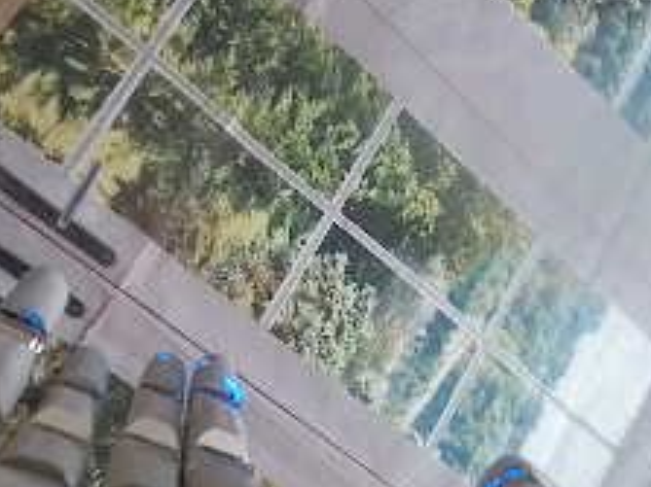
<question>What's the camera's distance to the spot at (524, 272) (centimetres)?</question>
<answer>That's 66.5 centimetres.</answer>
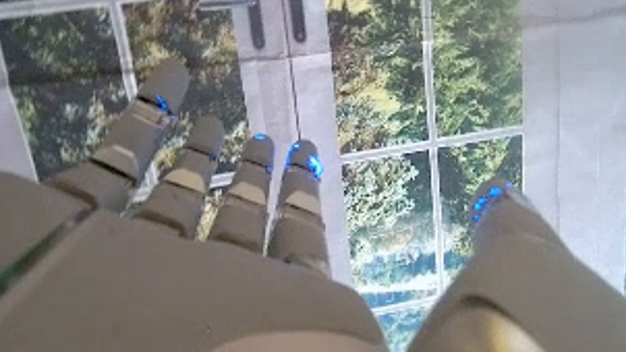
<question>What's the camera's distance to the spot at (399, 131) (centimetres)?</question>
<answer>That's 53.0 centimetres.</answer>
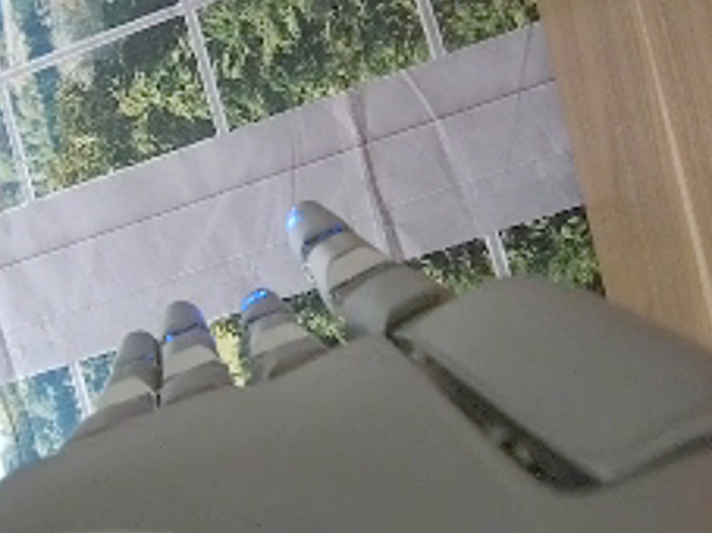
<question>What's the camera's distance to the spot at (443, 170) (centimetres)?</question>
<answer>That's 64.5 centimetres.</answer>
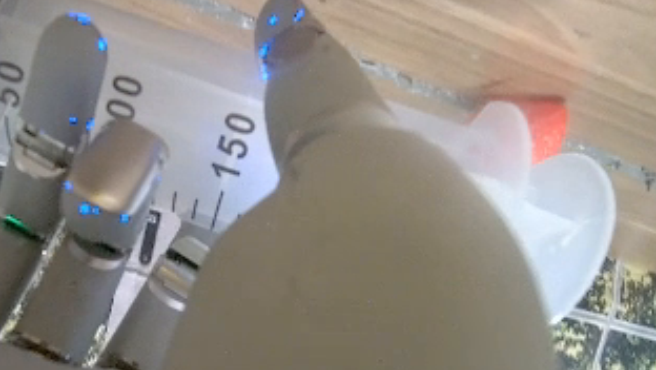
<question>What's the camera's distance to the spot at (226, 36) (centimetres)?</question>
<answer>That's 28.1 centimetres.</answer>
